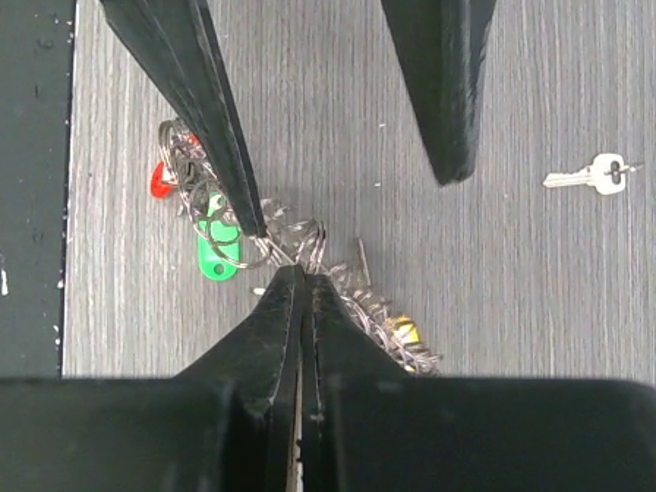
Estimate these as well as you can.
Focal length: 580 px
As seen in the photo, which lies farther from the camera: the spot at pixel (615, 185) or the spot at pixel (440, 0)?
[A] the spot at pixel (615, 185) [B] the spot at pixel (440, 0)
A
depth of the spot at pixel (473, 123)
[A] 8 cm [B] 14 cm
B
how far apart the spot at pixel (440, 0) and the spot at pixel (615, 185)
[A] 27 cm [B] 46 cm
A
Along the viewing direction, how far away is the spot at pixel (519, 2)?
[A] 16 cm [B] 34 cm [C] 8 cm [D] 4 cm
B
I'd like to know which is nearer the camera: the spot at pixel (245, 229) or the spot at pixel (154, 205).
[A] the spot at pixel (154, 205) [B] the spot at pixel (245, 229)
B
How far away does the spot at pixel (587, 226) sit from the point where this was shot?
[A] 100 cm [B] 35 cm [C] 59 cm
B
Report the point-to-point distance between the spot at pixel (245, 229) and the spot at pixel (587, 226).
[A] 27 cm [B] 39 cm
A
